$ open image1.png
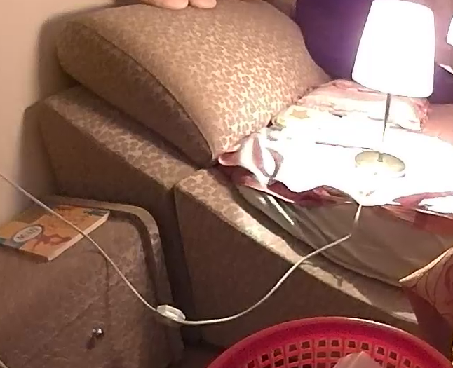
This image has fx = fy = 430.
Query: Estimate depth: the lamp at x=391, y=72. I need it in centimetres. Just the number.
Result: 77.7
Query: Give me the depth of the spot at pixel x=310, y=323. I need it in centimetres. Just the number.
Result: 33.1
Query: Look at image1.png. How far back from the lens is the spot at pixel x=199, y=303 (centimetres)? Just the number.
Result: 96.3
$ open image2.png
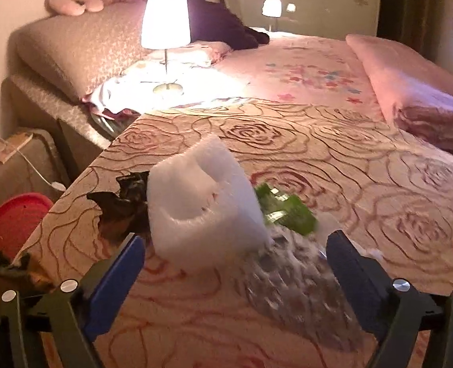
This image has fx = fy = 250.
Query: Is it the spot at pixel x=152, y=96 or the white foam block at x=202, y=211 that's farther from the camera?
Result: spot at pixel x=152, y=96
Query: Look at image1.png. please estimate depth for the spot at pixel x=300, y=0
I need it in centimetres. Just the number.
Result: 156.8
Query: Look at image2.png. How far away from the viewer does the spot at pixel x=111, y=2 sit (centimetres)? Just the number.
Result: 100.8
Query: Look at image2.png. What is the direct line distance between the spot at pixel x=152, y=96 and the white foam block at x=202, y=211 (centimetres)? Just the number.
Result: 77.3
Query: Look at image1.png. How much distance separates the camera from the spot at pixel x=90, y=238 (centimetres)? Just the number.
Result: 82.6
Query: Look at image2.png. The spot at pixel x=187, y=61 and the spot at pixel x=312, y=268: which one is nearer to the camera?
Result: spot at pixel x=312, y=268
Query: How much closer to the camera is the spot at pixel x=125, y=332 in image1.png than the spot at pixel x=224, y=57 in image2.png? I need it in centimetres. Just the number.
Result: 30.3
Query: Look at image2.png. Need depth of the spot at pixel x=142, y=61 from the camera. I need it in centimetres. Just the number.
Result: 103.4
